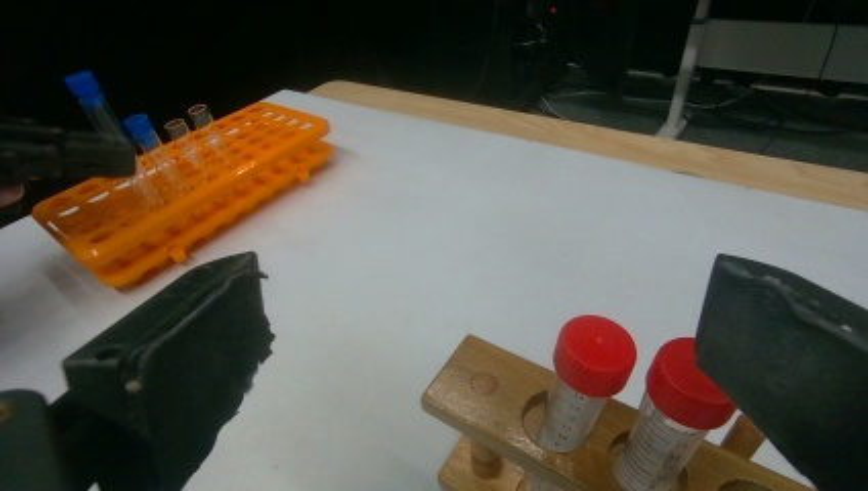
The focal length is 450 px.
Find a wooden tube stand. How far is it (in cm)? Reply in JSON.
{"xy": [484, 395], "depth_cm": 16.1}
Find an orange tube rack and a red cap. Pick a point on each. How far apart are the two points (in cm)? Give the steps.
Orange tube rack: pixel (125, 240), depth ≈ 33.0 cm
Red cap: pixel (594, 350), depth ≈ 11.7 cm
Gap in the image plane ≈ 27.4 cm
Depth gap = 33.0 - 11.7 = 21.3 cm
Total distance = √(gap in the image plane² + depth gap²) = √(27.4² + 21.3²) = 34.7 cm
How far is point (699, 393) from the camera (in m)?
0.105
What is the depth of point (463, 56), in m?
1.542
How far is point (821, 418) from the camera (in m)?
0.062
